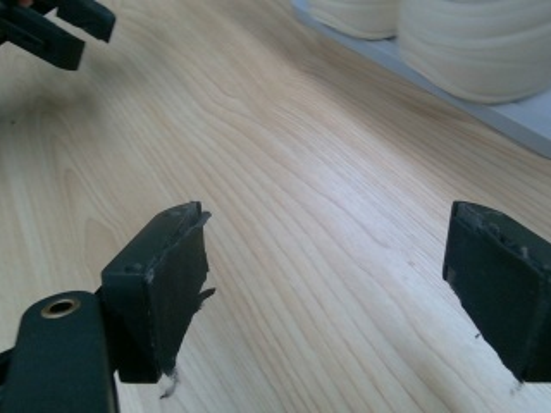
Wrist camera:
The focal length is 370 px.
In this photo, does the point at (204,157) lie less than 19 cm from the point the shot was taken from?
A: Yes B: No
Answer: B
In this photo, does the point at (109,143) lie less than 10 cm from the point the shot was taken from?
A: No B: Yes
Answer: A
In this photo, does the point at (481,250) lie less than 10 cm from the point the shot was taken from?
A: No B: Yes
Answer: B
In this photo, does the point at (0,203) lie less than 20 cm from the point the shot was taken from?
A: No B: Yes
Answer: A
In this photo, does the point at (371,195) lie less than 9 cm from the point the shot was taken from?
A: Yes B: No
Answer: B
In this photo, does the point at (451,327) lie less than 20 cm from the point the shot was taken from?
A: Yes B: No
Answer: A
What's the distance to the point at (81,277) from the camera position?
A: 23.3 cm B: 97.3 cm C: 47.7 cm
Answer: A
